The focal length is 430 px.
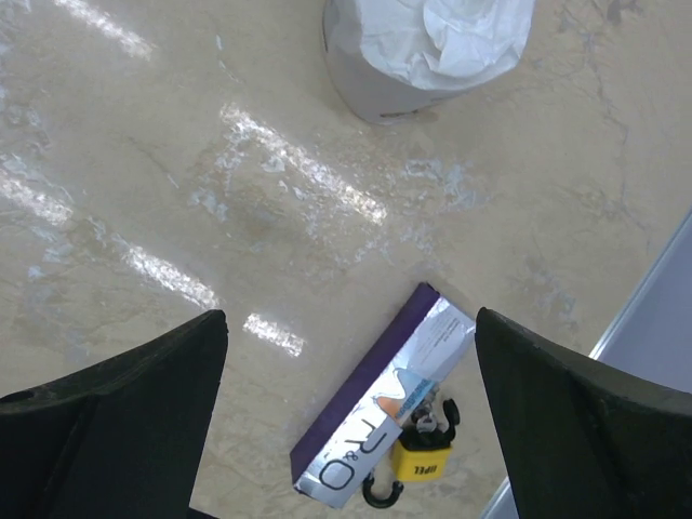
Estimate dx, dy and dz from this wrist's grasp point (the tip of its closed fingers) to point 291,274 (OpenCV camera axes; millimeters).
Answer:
(-47, -12, 180)

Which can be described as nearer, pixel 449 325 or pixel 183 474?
pixel 183 474

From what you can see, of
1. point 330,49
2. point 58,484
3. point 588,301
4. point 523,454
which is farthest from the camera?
point 588,301

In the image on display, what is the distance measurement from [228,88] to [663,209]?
1.328 ft

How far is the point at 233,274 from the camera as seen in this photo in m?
0.319

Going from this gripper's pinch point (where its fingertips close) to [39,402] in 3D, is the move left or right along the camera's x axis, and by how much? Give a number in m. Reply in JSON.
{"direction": "left", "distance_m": 0.049}

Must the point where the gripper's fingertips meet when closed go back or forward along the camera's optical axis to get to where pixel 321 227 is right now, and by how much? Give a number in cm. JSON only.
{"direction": "forward", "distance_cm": 17.9}

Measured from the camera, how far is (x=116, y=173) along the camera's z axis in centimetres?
28.7

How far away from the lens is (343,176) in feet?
1.064

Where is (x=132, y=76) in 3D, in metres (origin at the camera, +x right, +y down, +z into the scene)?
(-0.147, -0.126, 0.278)

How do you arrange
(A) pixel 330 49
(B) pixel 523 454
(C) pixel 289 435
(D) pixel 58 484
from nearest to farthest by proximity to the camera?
(D) pixel 58 484 < (B) pixel 523 454 < (A) pixel 330 49 < (C) pixel 289 435

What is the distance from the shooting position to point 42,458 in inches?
2.39

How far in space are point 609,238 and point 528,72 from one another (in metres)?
0.171

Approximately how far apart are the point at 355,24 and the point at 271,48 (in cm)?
10.9

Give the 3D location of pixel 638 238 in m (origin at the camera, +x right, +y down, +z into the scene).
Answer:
(0.272, -0.026, 0.403)

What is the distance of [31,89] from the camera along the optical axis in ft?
0.875

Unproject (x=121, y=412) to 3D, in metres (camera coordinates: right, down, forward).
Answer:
(-0.045, 0.028, 0.081)

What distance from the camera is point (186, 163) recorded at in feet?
0.973

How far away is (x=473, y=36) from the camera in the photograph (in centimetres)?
20.3

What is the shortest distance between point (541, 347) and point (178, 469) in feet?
0.314

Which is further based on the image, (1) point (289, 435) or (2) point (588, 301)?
(2) point (588, 301)

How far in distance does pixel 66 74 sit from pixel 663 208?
50.3 cm

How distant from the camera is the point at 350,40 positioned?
21.7 centimetres

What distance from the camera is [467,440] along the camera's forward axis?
401mm

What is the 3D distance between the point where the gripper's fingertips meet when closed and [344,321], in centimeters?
20.0

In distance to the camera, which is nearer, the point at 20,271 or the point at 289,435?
the point at 20,271

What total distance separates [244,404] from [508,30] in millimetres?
312
